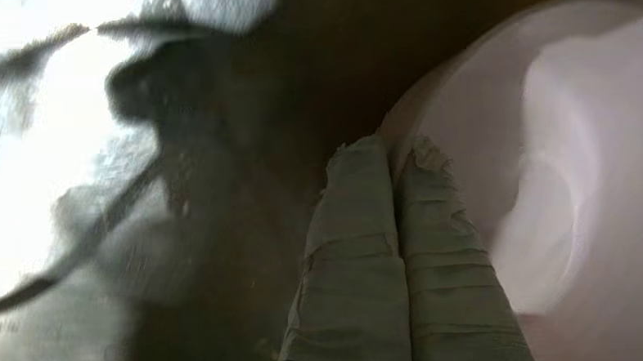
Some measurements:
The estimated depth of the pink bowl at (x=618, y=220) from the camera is nineteen centimetres.
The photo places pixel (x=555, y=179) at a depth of nineteen centimetres.
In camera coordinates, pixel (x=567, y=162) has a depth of nineteen centimetres.
